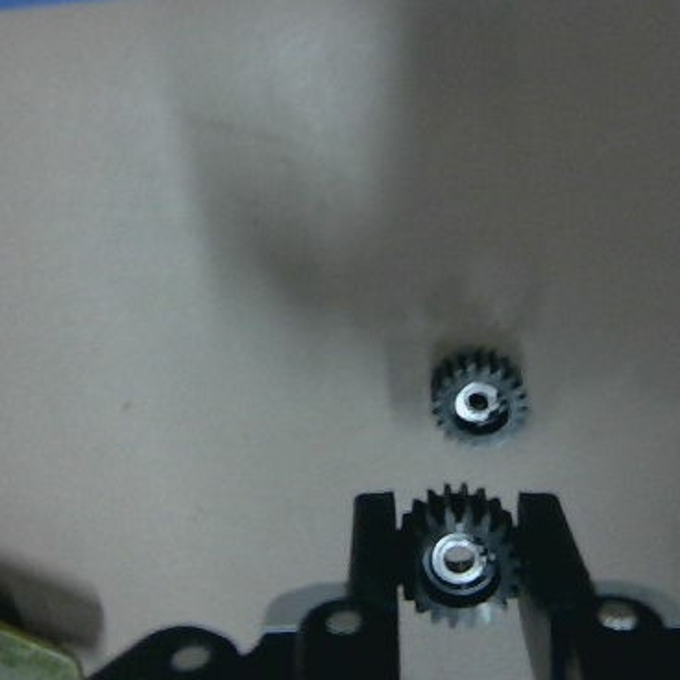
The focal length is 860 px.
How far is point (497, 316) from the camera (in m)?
0.192
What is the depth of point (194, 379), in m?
0.197
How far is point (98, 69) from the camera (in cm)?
17.7
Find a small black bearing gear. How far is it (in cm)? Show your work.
Location: (461, 568)
Opposite edges: (403, 555), (514, 555)
Size in pixels = 514 - 403 = 111 px
True size ≈ 1.8 cm
Depth = focal length * true size / size in pixels = 860 * 1.8 / 111 = 13.9 cm
